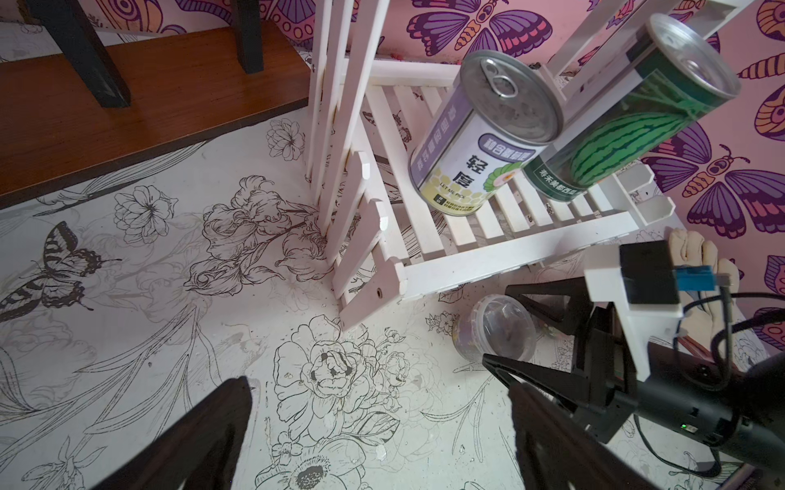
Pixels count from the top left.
Is the gripper more to the left than the watermelon-printed can near [680, 77] is?
(a) Yes (b) No
=> a
tcp to the watermelon-printed can near [680, 77] along the approach axis, how far
(a) 29 cm (b) 13 cm
=> b
